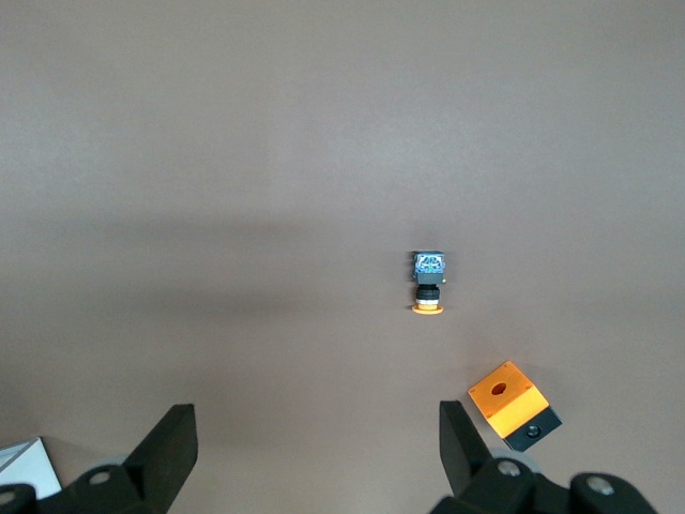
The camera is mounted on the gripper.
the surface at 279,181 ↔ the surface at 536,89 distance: 330 millimetres
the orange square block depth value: 490 millimetres
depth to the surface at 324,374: 553 millimetres
